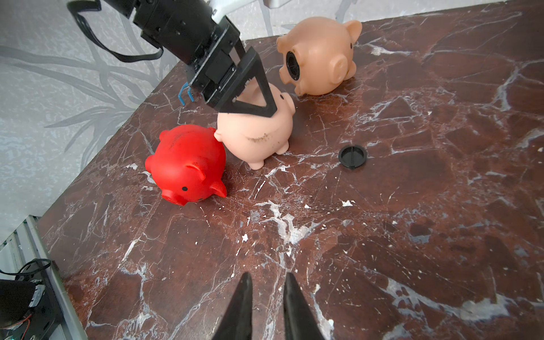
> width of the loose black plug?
1.4 in.
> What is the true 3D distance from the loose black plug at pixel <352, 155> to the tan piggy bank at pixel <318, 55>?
5.7 in.
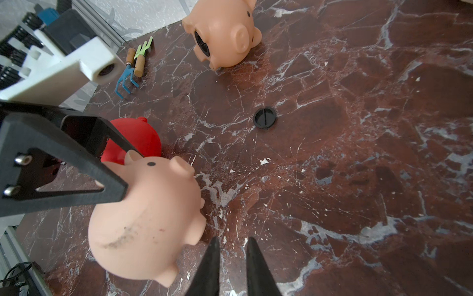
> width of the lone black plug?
1.4 in.
